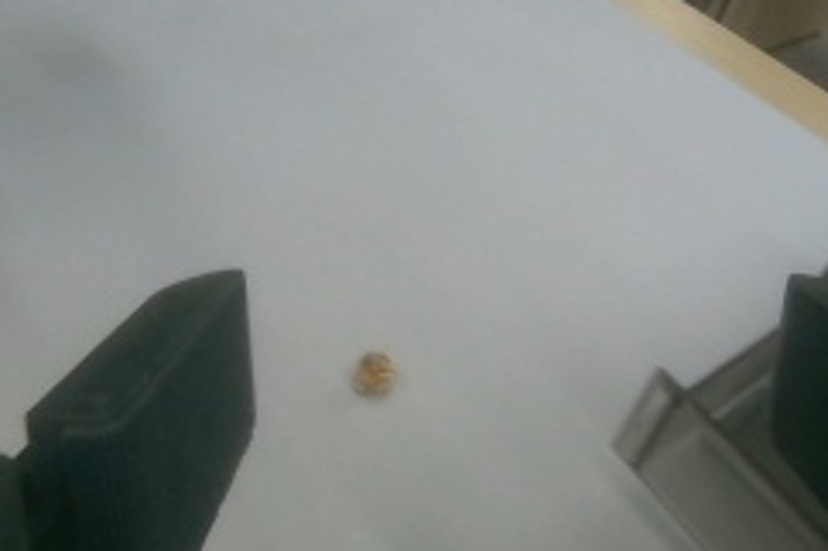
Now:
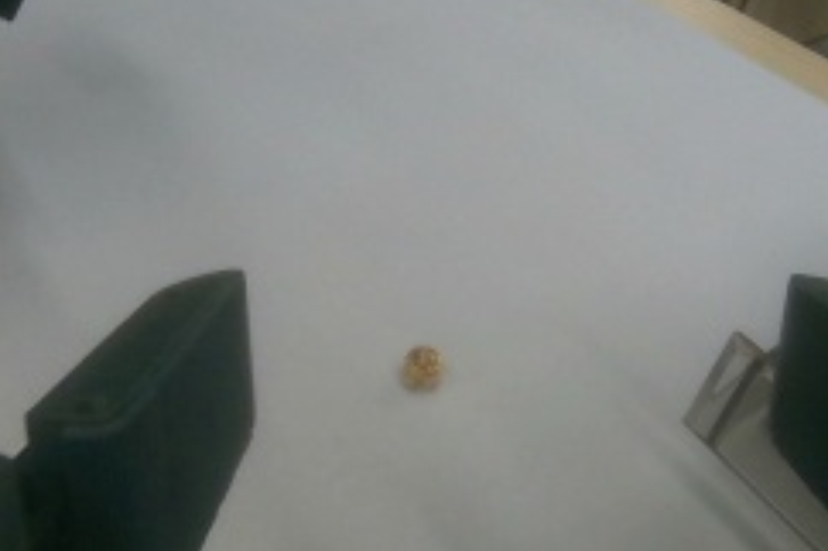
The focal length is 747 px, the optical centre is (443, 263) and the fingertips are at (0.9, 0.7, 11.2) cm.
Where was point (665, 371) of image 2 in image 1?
[611, 387]
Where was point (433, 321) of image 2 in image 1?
[385, 327]
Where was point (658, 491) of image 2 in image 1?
[598, 504]
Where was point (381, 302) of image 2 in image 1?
[337, 306]
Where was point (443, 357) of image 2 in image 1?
[395, 364]
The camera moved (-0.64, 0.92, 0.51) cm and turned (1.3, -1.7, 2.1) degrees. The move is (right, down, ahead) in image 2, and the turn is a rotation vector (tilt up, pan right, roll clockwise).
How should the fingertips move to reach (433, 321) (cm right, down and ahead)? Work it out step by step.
Match in image 1: (385, 327)
Lens distortion: small
With the camera's turn undone = (385, 327) rotated by (-1.3, 1.7, -2.1) degrees = (410, 346)
Parallax in y = 346 − 321 = 25 px
Pixels from centre = 346 − 263 = 83 px
Depth = (focal length × move down − pixels from centre × move ahead) ÷ parallax = (747 × 0.92 − 83 × 0.51) ÷ 25 = (687.24 − 42.33) ÷ 25 = 644.91 ÷ 25 = 25.8 cm
Right of the camera = (x − centre x) × depth ÷ focal length = (433 − 443) × 25.8 ÷ 747 = -0.3 cm
Down from the camera = (y − centre y) × depth ÷ focal length = (321 − 263) × 25.8 ÷ 747 = 2.0 cm
From the fingertips = (right, down, depth) − fingertips = (-0.3, 2.0, 25.8) − (0.9, 0.7, 11.2) = (-1.2, 1.3, 14.6) cm
If I closed now, would that point be between the fingertips? no
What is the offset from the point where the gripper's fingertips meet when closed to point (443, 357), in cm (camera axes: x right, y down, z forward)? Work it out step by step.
Match in image 1: (395, 364)
Lens distortion: small
With the camera's turn undone = (395, 364) rotated by (-1.3, 1.7, -2.1) degrees = (421, 382)
Parallax in y = 382 − 357 = 25 px
Pixels from centre = 382 − 263 = 119 px
Depth = (focal length × move down − pixels from centre × move ahead) ÷ parallax = (747 × 0.92 − 119 × 0.51) ÷ 25 = (687.24 − 60.69) ÷ 25 = 626.55 ÷ 25 = 25.1 cm
Right of the camera = (x − centre x) × depth ÷ focal length = (443 − 443) × 25.1 ÷ 747 = 0.0 cm
Down from the camera = (y − centre y) × depth ÷ focal length = (357 − 263) × 25.1 ÷ 747 = 3.2 cm
From the fingertips = (right, down, depth) − fingertips = (0.0, 3.2, 25.1) − (0.9, 0.7, 11.2) = (-0.9, 2.5, 13.9) cm
If I closed now, would that point be between the fingertips? no
